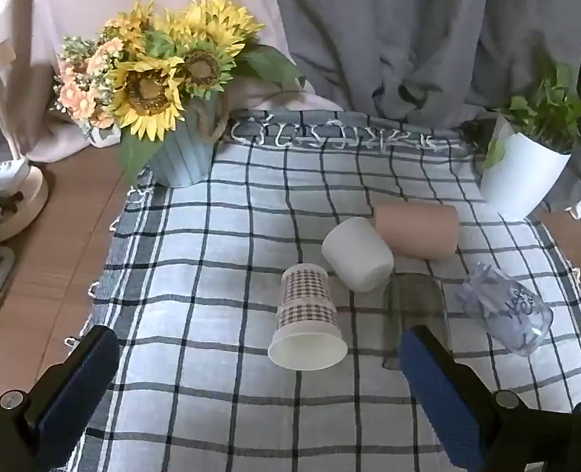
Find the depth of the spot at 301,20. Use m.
Approximately 0.499 metres.
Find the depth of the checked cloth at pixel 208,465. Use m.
Approximately 0.253 metres.
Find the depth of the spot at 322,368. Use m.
Approximately 0.327 metres.
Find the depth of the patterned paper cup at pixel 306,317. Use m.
Approximately 0.295 metres.
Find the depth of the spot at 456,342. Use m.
Approximately 0.349 metres.
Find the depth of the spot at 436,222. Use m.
Approximately 0.388 metres.
